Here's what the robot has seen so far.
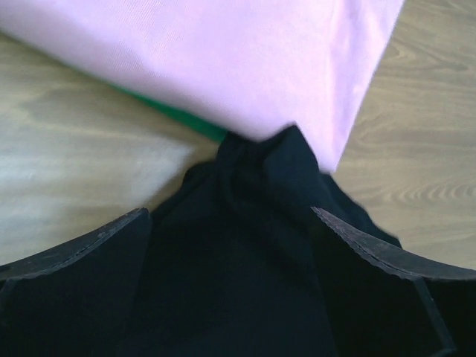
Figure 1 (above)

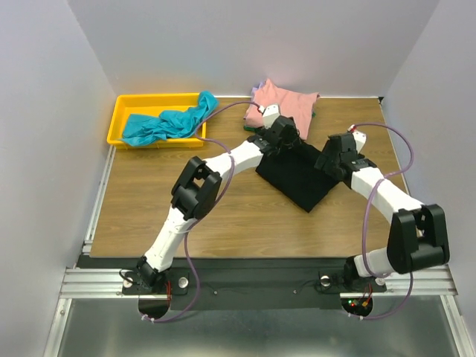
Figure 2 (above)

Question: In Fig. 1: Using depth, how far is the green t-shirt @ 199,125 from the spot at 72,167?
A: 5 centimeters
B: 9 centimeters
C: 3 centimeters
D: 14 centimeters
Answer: B: 9 centimeters

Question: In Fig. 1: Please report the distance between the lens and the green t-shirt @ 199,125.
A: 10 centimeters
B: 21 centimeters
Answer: B: 21 centimeters

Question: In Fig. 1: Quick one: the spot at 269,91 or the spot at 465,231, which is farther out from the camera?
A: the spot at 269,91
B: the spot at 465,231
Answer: B: the spot at 465,231

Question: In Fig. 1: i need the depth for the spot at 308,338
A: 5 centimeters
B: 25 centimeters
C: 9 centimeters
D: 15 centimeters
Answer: B: 25 centimeters

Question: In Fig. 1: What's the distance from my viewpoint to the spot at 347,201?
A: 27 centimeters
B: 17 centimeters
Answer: A: 27 centimeters

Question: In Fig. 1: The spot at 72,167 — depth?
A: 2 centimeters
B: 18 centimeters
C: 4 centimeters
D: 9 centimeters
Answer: B: 18 centimeters

